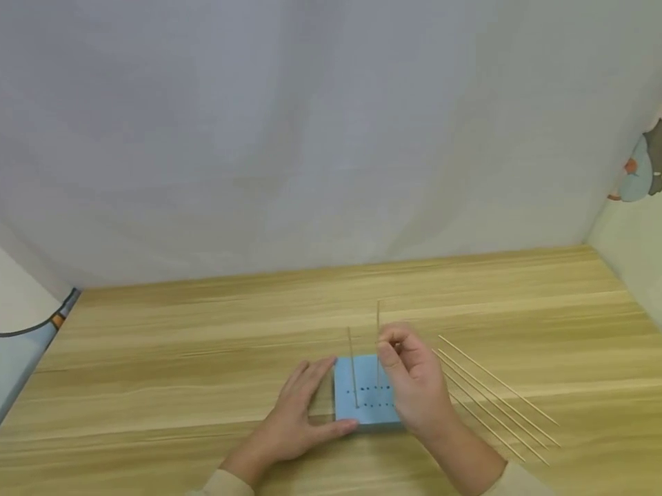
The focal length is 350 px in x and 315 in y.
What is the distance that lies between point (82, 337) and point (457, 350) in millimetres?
639

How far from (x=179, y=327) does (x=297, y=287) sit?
0.715 ft

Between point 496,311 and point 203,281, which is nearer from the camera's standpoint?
point 496,311

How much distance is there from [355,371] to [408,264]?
0.270m

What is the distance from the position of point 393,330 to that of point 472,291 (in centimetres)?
28.7

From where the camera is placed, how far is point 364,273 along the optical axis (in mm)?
665

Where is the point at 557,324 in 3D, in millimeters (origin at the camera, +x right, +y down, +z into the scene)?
(359, 134, 538)

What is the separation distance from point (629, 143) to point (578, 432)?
1.575 ft

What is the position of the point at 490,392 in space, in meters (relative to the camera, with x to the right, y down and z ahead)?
(0.226, 0.227, 0.486)

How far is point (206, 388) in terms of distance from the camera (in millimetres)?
539

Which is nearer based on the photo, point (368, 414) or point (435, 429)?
point (435, 429)

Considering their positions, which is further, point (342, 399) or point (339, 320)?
point (339, 320)

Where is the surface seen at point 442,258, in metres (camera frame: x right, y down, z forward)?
(0.215, 0.021, 0.667)

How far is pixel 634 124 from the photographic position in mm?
513

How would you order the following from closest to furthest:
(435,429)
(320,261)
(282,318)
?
(435,429), (282,318), (320,261)

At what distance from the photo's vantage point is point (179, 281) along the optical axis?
2.351 feet

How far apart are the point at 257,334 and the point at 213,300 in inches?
5.01

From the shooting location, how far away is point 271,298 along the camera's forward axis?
0.648 meters

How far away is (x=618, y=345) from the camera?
0.505 meters

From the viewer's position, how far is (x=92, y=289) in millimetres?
726

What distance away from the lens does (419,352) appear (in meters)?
0.356

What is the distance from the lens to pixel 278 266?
0.697 meters

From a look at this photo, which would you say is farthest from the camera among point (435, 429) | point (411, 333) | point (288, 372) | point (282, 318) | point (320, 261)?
point (320, 261)
